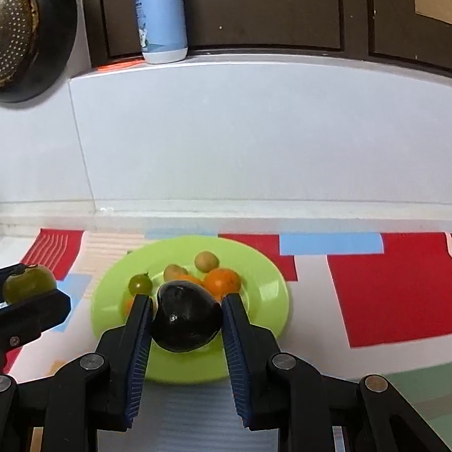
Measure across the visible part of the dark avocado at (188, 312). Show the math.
Actual size ≈ 2.8 cm
Opposite edges: (182, 352), (193, 281)
Apparent size = sqrt((193 - 182)^2 + (352 - 281)^2) = 72 px
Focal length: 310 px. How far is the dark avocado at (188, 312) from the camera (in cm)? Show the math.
Distance from the camera = focal length * actual size / apparent size = 310 * 2.8 / 72 = 12.1 cm
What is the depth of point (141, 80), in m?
0.356
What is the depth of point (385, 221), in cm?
38.8
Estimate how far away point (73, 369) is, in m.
0.075
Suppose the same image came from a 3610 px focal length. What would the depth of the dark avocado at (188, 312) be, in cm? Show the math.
Distance from the camera = focal length * actual size / apparent size = 3610 * 2.8 / 72 = 140.4 cm
